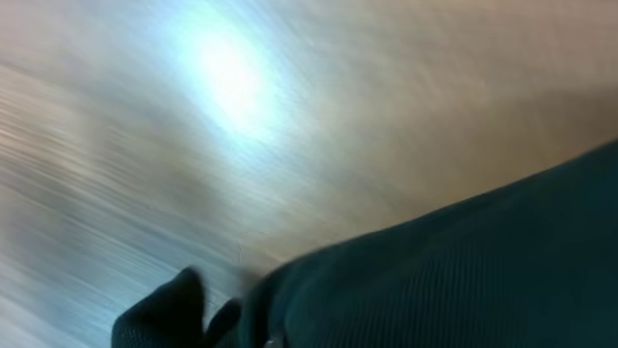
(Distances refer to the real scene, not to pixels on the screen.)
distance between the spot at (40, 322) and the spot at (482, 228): 24 centimeters.
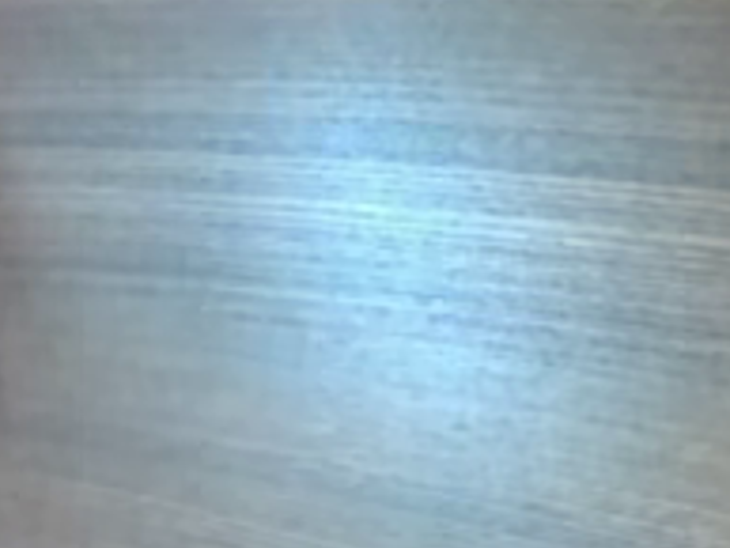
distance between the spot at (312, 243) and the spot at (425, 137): 5 centimeters.
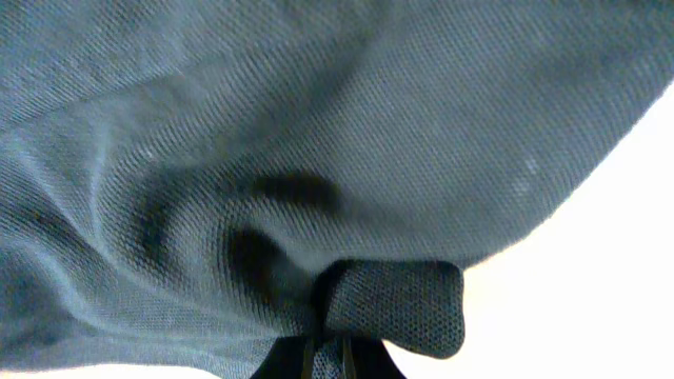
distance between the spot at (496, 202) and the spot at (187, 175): 8 centimeters.
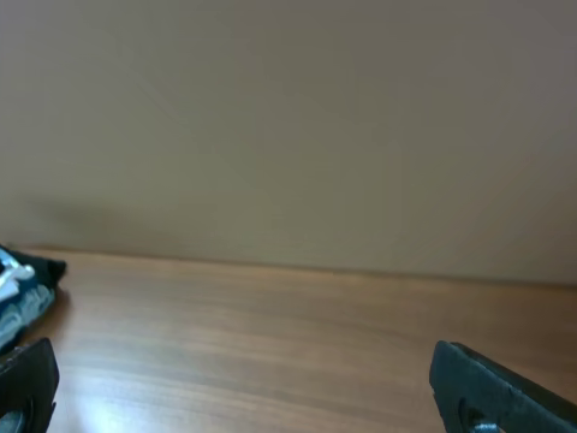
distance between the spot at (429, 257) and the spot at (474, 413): 57 centimeters.
